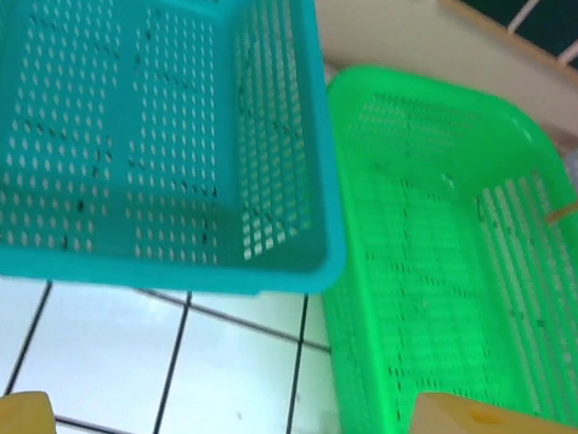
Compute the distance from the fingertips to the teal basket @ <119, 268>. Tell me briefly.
Looks like 16.7 cm.
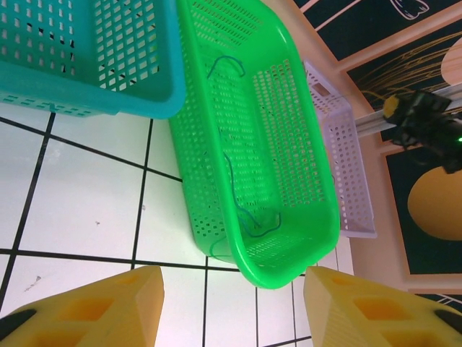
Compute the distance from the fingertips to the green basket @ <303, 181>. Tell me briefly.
Looks like 39.7 cm.
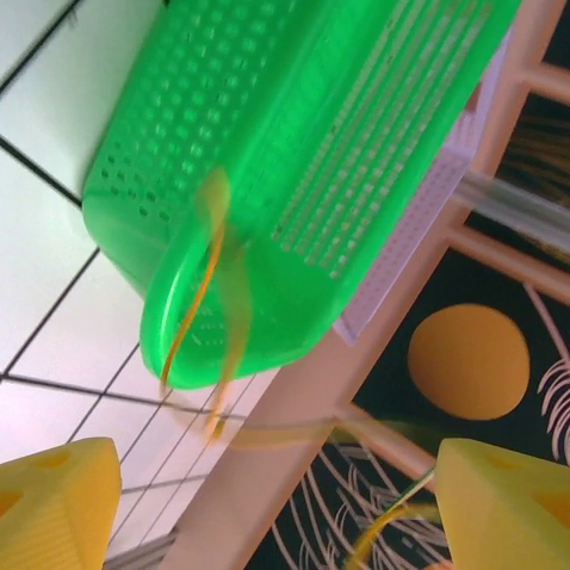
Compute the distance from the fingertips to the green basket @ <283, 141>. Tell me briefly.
Looks like 30.9 cm.
